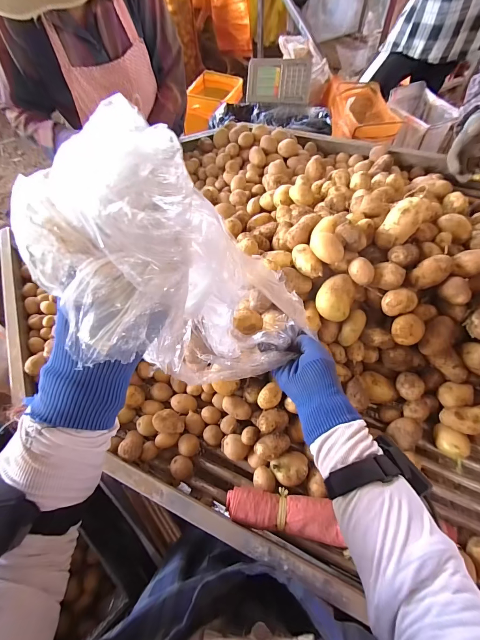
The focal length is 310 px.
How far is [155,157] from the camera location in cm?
16.3

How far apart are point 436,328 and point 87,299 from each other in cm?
50.8

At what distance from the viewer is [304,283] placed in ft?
1.726

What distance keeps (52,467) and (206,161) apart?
86.1 centimetres

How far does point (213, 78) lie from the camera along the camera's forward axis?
1597 mm

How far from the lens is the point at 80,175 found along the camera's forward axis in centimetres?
17.7

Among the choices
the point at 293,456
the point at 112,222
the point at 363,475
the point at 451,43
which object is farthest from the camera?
the point at 451,43

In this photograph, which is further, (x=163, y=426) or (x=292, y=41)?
(x=292, y=41)

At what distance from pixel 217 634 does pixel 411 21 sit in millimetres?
1863

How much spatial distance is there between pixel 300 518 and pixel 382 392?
0.246 m

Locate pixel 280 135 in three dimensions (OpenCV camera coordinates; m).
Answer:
(0.108, -0.496, 0.887)

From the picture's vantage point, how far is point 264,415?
1.604 feet

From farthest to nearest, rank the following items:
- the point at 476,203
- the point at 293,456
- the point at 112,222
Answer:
1. the point at 476,203
2. the point at 293,456
3. the point at 112,222

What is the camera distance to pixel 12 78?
75.1 cm

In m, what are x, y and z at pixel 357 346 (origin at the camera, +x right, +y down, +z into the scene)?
(0.196, 0.048, 0.527)

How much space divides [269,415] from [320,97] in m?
2.059

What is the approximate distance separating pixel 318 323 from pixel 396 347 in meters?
0.134

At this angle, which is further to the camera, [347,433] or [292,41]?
[292,41]

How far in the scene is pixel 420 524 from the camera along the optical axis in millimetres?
267

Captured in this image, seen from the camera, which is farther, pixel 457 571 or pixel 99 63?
pixel 99 63

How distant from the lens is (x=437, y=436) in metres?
0.505

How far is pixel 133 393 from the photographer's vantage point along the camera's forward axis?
54.6 centimetres

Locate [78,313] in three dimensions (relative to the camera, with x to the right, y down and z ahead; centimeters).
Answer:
(-10.3, -0.3, 19.4)
